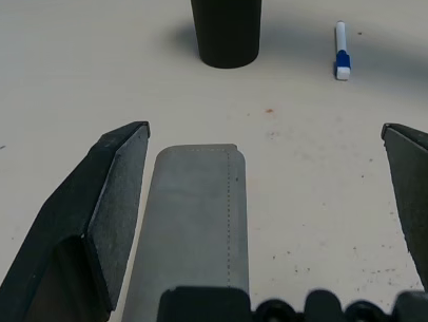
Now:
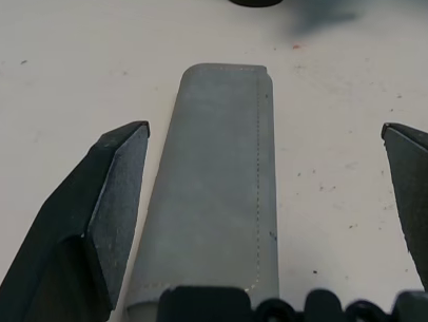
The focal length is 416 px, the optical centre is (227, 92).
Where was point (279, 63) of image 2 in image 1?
[253, 131]
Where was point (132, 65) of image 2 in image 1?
hidden
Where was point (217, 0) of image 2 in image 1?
[192, 63]
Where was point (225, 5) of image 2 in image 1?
[199, 68]
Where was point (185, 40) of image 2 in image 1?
[160, 111]
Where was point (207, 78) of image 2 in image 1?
[179, 162]
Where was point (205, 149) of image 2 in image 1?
[177, 245]
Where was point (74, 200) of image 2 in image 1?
on the gripper
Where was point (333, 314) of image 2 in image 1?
on the gripper
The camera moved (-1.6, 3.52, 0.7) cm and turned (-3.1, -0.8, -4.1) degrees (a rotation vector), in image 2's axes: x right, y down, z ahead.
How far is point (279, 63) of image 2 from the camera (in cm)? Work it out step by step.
Match in image 1: (253, 131)
Lens distortion: small
With the camera's turn undone = (253, 131) rotated by (3.1, 0.8, 4.1) degrees = (257, 110)
Parallax in y = 110 - 63 = 47 px
Pixels from centre = 110 - 92 = 18 px
Depth = (focal length × move down - pixels from centre × move ahead) / parallax = (416 × 3.52 - 18 × 0.7) / 47 = (1464.32 - 12.6) / 47 = 1451.72 / 47 = 30.9 cm
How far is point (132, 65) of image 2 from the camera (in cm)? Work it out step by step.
Match in image 1: hidden, so can't triangulate
Depth by eye ≈ 30.7 cm
